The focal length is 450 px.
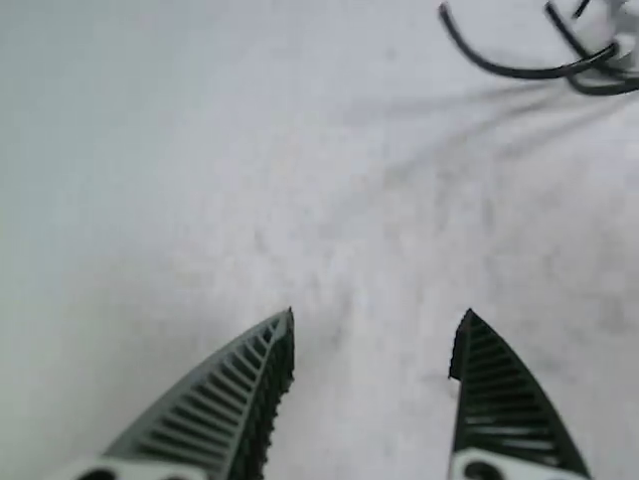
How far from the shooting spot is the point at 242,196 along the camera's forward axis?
0.778 feet

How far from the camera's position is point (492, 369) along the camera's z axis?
0.099 meters

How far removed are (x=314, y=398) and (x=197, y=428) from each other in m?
0.109

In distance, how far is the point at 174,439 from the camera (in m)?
0.081

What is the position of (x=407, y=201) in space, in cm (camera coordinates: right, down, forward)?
(4.2, -1.8, 21.7)

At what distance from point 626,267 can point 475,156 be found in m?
0.080

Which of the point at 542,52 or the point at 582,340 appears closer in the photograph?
the point at 582,340

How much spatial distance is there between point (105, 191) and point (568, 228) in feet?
0.774

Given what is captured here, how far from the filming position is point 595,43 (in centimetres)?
23.5

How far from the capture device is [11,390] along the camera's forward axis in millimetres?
214

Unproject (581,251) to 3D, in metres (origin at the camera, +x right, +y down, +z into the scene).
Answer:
(0.110, 0.005, 0.192)

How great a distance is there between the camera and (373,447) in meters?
0.175

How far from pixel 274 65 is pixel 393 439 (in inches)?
8.38

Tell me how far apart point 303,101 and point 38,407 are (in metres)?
0.201

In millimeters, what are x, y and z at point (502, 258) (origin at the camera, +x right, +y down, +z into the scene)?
(79, 8, 197)

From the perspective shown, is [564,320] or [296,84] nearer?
[564,320]

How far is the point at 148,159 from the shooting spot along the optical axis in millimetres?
260

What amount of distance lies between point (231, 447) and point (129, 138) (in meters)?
0.233

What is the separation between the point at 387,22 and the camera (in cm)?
27.1

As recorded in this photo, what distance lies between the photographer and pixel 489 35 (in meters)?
0.251

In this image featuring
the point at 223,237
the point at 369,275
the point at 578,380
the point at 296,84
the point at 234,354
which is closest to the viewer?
the point at 234,354

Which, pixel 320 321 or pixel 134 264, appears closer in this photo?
pixel 320 321

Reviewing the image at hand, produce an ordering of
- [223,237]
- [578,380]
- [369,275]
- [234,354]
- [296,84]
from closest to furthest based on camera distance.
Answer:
1. [234,354]
2. [578,380]
3. [369,275]
4. [223,237]
5. [296,84]
